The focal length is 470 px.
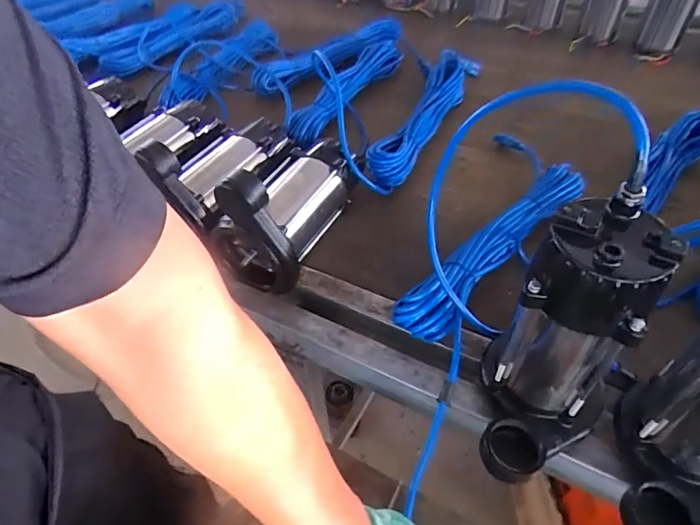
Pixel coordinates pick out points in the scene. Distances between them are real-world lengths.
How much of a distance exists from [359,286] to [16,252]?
0.445 metres

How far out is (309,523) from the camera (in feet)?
1.008

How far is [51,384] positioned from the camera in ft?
1.571

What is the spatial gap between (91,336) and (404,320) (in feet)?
1.142

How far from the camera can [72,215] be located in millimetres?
201

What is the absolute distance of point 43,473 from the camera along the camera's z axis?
41.3 cm

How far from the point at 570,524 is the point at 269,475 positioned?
973mm

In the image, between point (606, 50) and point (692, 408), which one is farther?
point (606, 50)

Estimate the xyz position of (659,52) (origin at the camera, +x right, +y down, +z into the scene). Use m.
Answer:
(0.635, -0.431, 0.966)

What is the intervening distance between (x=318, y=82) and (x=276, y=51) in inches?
7.25

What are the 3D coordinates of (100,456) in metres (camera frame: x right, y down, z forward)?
(-0.268, 0.208, 0.504)

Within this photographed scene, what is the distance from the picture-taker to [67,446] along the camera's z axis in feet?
1.523

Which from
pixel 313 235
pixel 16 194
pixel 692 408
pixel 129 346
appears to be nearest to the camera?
pixel 16 194

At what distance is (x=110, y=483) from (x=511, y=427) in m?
0.427

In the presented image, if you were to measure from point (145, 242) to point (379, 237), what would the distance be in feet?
1.589

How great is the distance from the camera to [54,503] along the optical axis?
432 millimetres

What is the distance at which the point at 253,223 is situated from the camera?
20.77 inches

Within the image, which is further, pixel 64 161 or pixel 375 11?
pixel 375 11

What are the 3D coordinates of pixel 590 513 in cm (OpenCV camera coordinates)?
(50.1, 52.3, 98.0)

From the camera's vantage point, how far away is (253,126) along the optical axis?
2.304 feet

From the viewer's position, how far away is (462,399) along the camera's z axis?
19.95 inches

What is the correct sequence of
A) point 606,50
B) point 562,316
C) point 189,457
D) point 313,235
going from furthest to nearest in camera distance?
point 606,50, point 313,235, point 562,316, point 189,457

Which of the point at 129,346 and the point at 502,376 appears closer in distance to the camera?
the point at 129,346
